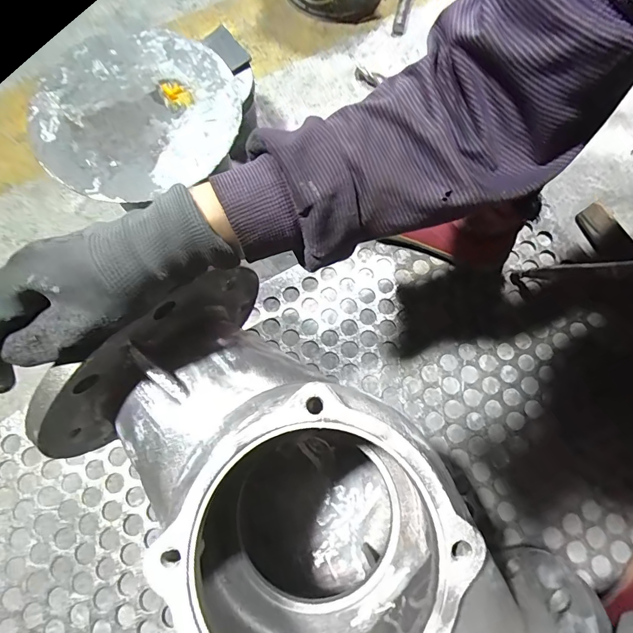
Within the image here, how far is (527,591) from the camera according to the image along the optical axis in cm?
32.1

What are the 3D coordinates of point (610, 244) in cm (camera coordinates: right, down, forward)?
(36.6, -8.9, 50.3)

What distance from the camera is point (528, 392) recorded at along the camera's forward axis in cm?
47.6

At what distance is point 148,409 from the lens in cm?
28.7

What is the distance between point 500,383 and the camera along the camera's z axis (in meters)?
0.476

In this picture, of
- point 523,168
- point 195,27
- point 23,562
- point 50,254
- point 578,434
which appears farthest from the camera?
point 195,27

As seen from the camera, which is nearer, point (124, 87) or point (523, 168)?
point (523, 168)

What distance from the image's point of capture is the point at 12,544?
1.367ft

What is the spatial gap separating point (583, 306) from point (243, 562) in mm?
477

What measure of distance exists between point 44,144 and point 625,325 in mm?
624

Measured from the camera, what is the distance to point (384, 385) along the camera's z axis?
18.60 inches

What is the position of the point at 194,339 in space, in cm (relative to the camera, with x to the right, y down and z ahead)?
(-9.1, 1.7, 30.2)

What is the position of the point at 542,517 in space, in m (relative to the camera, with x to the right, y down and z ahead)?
(0.242, 0.215, 0.434)

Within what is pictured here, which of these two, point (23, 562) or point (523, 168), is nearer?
point (523, 168)

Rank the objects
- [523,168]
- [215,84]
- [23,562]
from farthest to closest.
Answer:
[23,562]
[215,84]
[523,168]

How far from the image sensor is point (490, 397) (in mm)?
473

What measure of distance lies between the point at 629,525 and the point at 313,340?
397mm

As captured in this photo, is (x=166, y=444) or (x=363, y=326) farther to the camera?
(x=363, y=326)

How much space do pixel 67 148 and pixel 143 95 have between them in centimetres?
6.9

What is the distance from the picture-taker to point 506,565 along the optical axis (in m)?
0.362

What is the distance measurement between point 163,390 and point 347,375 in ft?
0.775

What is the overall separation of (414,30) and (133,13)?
0.419 meters

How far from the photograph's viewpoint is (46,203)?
1.682 feet
